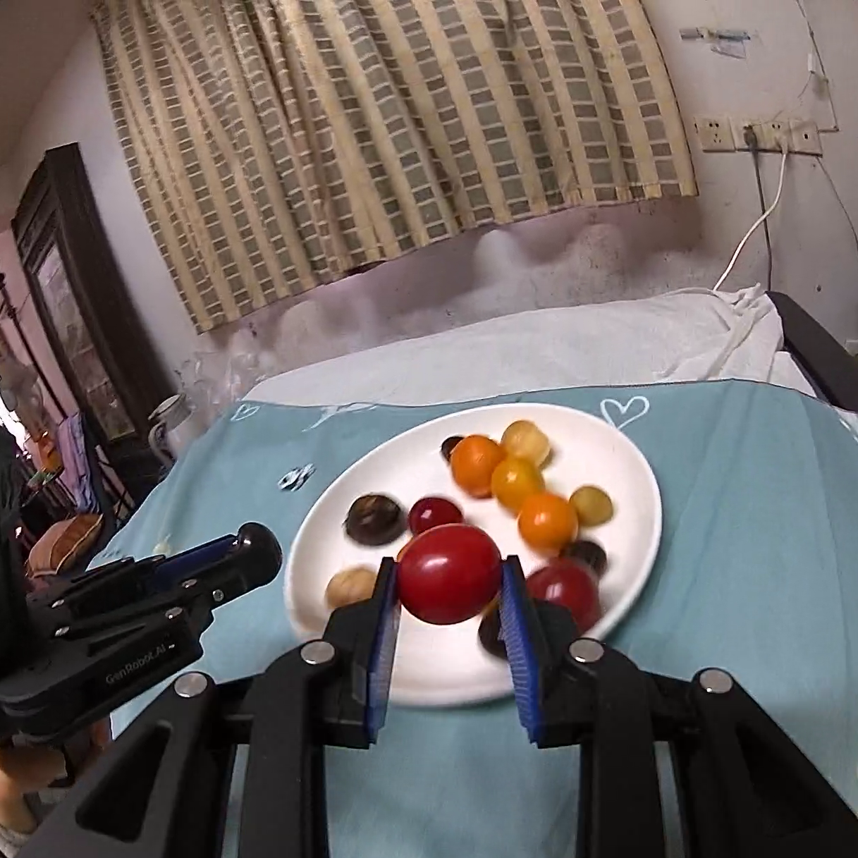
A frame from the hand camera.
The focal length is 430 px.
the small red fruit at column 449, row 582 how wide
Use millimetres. ~28 millimetres
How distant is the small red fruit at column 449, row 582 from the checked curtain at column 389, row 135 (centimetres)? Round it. ~95 centimetres
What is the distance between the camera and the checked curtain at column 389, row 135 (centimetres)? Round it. ~72 centimetres
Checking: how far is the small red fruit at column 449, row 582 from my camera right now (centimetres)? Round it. ~11 centimetres
